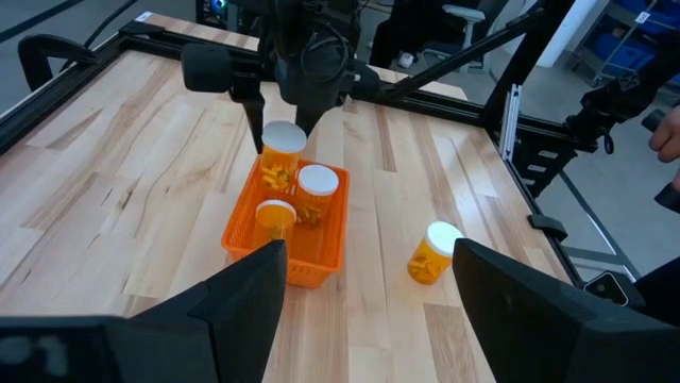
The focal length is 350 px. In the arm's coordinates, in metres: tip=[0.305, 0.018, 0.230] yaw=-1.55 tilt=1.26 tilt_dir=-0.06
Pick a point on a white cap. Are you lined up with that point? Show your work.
White cap: pixel (283, 135)
Going straight down, the gripper lands: below the picture
Gap right in the picture ~ -0.048 m
Gap up in the picture ~ 0.242 m
Picture right, in the arm's axes = (cos(yaw), sin(yaw)) = (cos(-1.55), sin(-1.55)) = (0.021, -1.000)
Picture up, in the arm's axes = (-sin(yaw), cos(yaw)) = (1.000, 0.021)
Move = gap right * picture right + gap up * picture up = -0.048 * (0.021, -1.000) + 0.242 * (1.000, 0.021) = (0.241, 0.053) m
New position = tip + move = (0.305, 0.018) + (0.241, 0.053) = (0.546, 0.071) m
Length of the move = sqrt(0.241**2 + 0.053**2) = 0.247 m
Lined up (within 0.02 m)? 0.247 >= 0.02, so no
